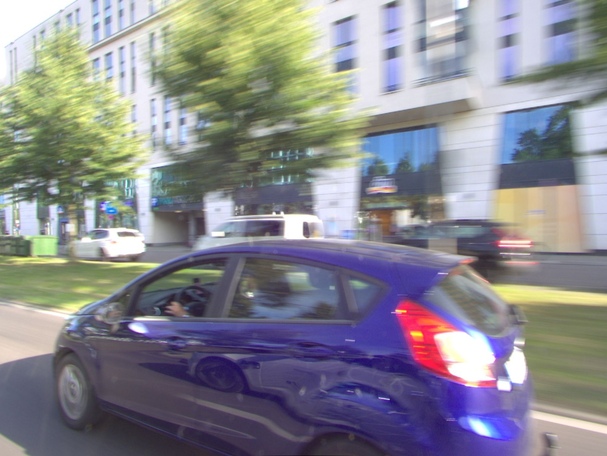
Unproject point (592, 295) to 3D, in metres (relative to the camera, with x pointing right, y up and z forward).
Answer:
(5.75, -1.29, 7.37)

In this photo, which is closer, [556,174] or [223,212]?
[556,174]

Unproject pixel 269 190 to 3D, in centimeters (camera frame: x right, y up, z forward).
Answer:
(-243, 260, 2696)

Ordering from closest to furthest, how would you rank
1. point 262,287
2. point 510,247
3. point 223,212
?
point 262,287
point 510,247
point 223,212

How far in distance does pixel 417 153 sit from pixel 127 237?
1611 centimetres

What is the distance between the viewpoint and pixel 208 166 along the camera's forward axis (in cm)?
892

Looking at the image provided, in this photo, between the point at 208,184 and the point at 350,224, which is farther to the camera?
the point at 350,224

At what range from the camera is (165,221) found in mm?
36440

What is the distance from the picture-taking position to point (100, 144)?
1512 cm

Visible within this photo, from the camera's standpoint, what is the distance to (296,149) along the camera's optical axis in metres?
9.55

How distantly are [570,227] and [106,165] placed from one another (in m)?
20.9

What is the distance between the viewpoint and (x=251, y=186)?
1071 cm

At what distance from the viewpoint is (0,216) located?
5295 centimetres

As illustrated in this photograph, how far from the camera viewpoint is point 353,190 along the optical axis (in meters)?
23.3

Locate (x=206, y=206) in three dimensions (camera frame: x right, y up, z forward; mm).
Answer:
(-7911, 1646, 30278)

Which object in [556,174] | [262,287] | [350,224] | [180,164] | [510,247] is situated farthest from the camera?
[350,224]

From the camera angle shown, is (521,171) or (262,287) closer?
(262,287)

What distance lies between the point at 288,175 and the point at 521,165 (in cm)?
1359

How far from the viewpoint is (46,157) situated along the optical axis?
13926 millimetres

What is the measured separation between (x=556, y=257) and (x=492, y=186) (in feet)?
14.3

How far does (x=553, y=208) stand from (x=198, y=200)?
1650 cm

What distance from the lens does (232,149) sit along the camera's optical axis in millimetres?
10143

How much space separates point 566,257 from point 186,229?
3245cm
